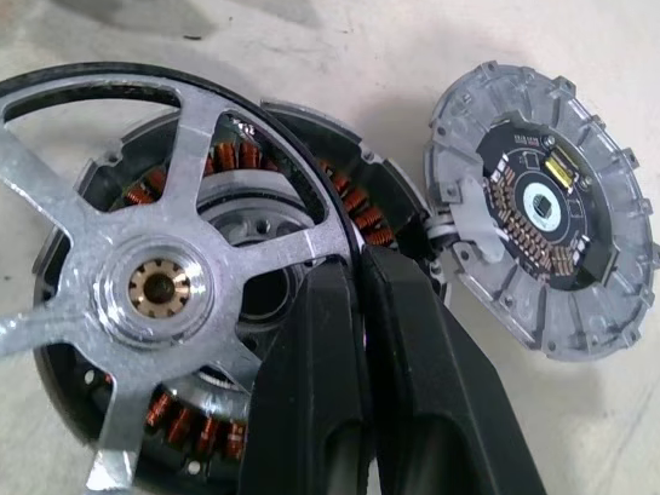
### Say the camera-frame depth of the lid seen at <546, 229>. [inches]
around 5.7 inches

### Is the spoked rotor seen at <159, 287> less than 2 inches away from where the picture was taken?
no

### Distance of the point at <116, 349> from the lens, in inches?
around 3.2 inches

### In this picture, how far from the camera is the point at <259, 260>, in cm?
around 9.0 centimetres

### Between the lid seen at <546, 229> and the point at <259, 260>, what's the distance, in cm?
around 9.5 centimetres

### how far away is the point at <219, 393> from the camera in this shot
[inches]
around 3.5 inches

